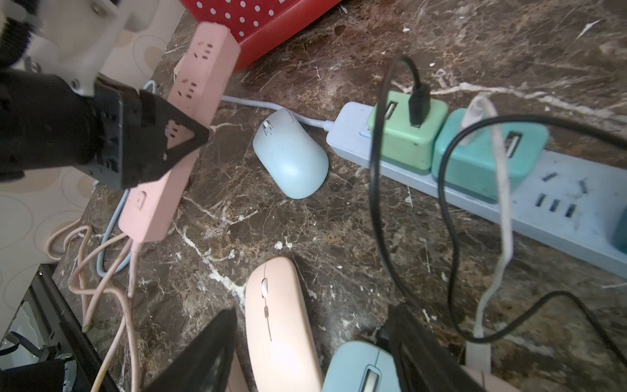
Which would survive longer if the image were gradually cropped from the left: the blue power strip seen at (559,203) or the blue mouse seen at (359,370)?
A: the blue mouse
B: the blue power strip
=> B: the blue power strip
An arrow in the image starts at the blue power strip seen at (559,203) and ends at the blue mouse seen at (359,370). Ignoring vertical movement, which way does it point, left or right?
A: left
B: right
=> A: left
